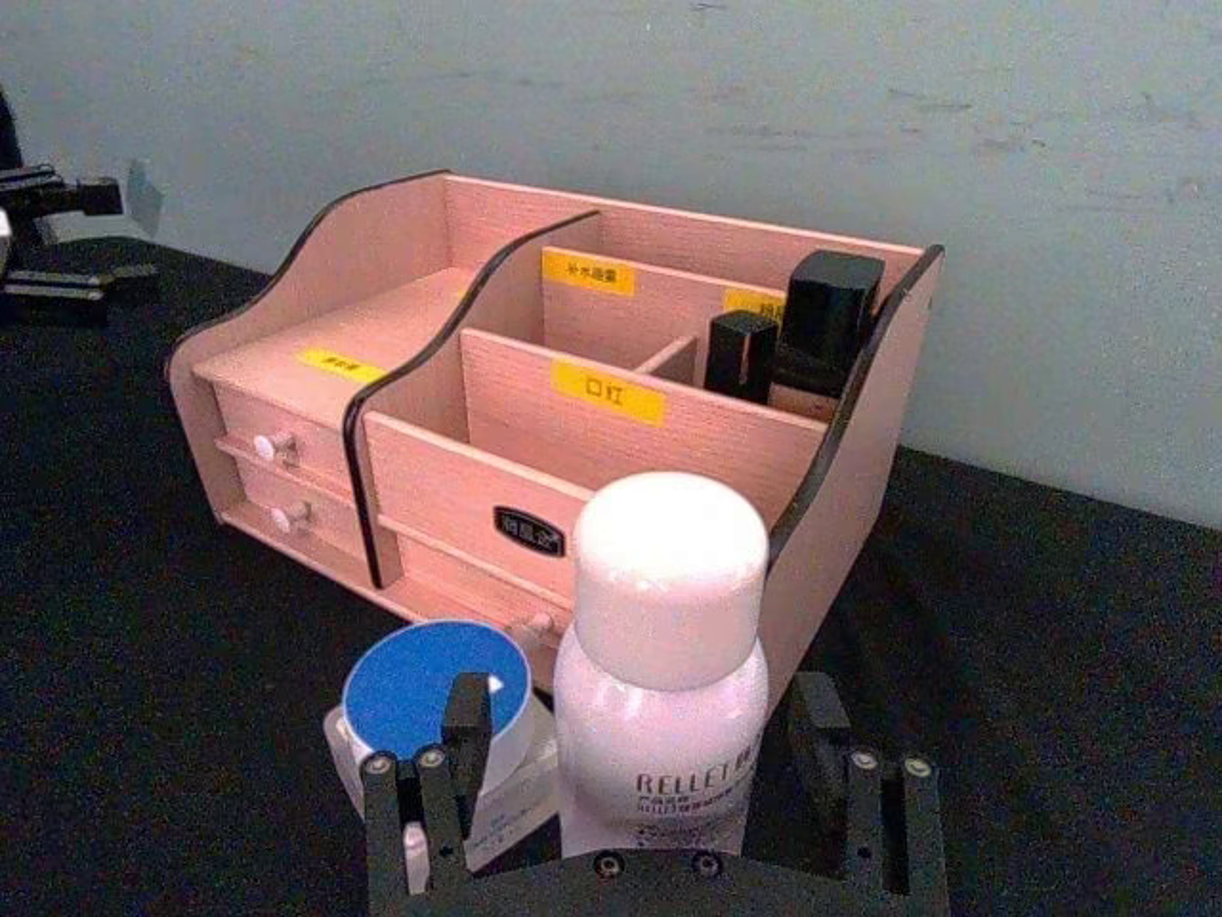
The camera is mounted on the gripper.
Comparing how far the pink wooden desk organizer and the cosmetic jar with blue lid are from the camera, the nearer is the cosmetic jar with blue lid.
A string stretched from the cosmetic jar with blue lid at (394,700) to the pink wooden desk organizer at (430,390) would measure 13.8 cm.
